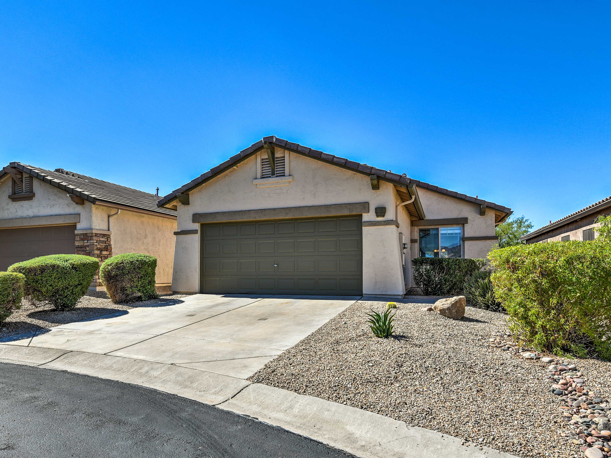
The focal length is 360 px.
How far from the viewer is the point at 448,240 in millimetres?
14782

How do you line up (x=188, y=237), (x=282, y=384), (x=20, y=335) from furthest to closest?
(x=188, y=237), (x=20, y=335), (x=282, y=384)

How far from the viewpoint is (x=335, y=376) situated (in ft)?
13.7

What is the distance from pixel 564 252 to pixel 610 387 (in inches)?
65.0

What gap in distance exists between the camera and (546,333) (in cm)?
481

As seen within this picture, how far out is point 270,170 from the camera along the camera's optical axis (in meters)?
11.7

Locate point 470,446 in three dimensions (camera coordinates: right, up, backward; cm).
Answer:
(130, -172, -287)

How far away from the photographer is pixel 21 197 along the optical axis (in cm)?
1468

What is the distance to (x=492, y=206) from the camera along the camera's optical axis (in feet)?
45.4

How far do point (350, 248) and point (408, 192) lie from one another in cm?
241

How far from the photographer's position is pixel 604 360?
4481mm

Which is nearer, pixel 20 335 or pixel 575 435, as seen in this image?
pixel 575 435

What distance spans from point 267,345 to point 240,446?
105 inches

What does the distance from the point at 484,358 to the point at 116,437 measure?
4.13 meters

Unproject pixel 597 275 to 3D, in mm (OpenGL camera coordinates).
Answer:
(3576, -565, -4435)

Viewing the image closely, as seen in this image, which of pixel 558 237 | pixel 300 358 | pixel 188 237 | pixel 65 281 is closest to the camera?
pixel 300 358

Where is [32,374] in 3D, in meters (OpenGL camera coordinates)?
(-3.53, -1.89, -4.72)

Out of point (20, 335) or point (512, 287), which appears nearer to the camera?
point (512, 287)

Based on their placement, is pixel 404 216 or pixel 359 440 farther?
pixel 404 216

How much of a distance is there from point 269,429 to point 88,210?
13.0 meters

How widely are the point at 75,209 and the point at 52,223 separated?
1.28 m

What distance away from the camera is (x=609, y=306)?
4515 mm

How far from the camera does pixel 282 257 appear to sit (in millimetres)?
11473
